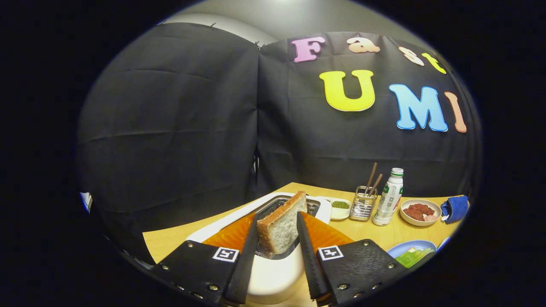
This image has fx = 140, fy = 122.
- Can you tell me which is farther away, pixel [267, 165] or pixel [204, 146]? Answer in a sentence.
- Pixel [267, 165] is farther.
- Seen from the camera, which is farther off, pixel [381, 180] or pixel [277, 110]? Answer in a sentence.
- Pixel [277, 110] is further.
- Let me know the depth of pixel [213, 161]. Answer in a sentence.
- That's 70.3 centimeters.
- Of pixel [198, 100] and pixel [305, 176], which is a longer way from the camera? Tell me briefly.
- Pixel [305, 176], by depth.
- Length of the straight line joining pixel [305, 176] and pixel [267, 165]? Tell me briefly.
- About 27.8 centimeters.
- Estimate, in the real 3D scene, the distance from pixel [381, 180] to pixel [198, 100]. Answer in a sentence.
- They're about 105.6 centimeters apart.
